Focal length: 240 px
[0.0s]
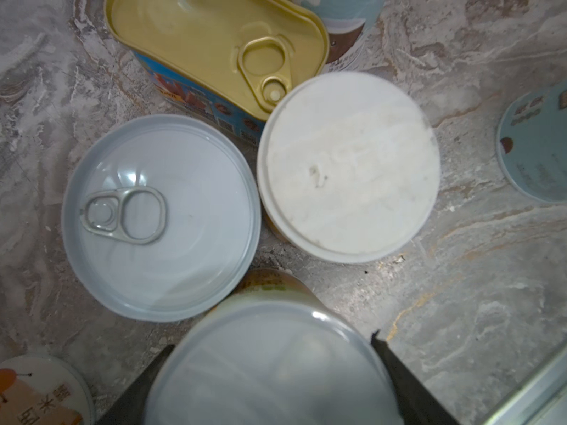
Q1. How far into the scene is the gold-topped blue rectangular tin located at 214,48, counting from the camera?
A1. 112 mm

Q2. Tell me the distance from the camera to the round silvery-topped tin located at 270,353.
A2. 68 mm

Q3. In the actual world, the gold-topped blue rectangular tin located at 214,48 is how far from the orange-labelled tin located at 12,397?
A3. 185 mm

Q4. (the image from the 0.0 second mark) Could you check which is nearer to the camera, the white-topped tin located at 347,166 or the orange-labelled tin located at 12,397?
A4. the white-topped tin

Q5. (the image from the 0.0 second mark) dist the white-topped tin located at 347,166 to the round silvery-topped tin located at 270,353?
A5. 62 mm

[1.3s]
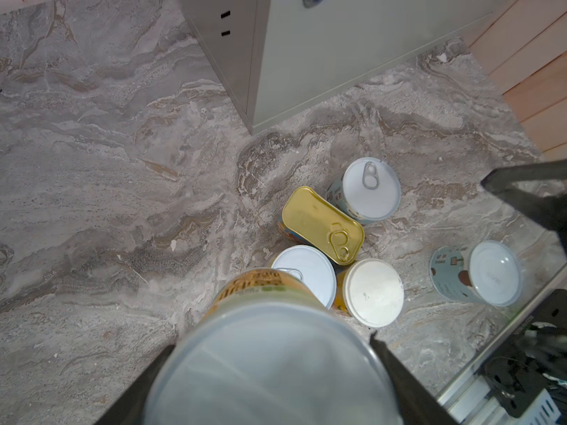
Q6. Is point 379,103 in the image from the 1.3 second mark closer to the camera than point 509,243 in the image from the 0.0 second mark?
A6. no

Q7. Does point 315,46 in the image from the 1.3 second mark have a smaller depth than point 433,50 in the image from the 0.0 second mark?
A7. no

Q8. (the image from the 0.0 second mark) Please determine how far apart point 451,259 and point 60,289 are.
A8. 252 mm

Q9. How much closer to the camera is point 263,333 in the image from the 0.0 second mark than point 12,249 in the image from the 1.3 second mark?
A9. 184 mm

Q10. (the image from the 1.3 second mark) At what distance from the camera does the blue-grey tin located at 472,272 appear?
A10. 299 mm

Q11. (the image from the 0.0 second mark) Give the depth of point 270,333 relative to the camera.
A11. 69 mm

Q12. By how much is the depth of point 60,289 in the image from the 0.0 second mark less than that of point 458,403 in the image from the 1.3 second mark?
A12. 184 mm

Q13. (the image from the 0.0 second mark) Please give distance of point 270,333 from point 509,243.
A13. 187 mm

